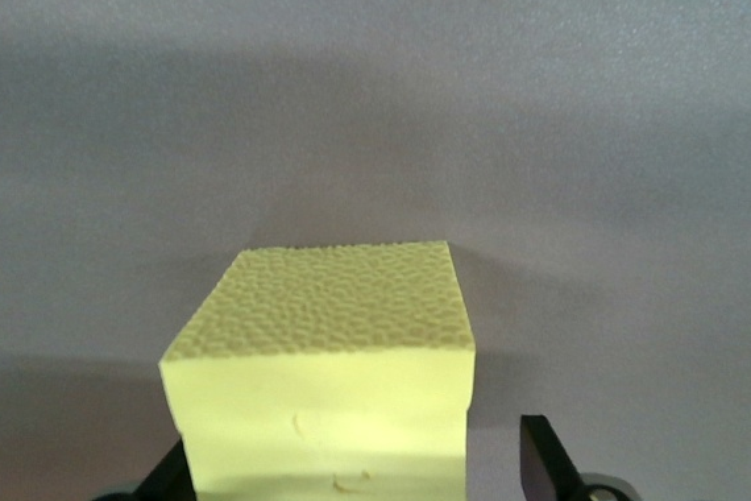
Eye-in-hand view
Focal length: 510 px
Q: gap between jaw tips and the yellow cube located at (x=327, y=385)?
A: 74 millimetres.
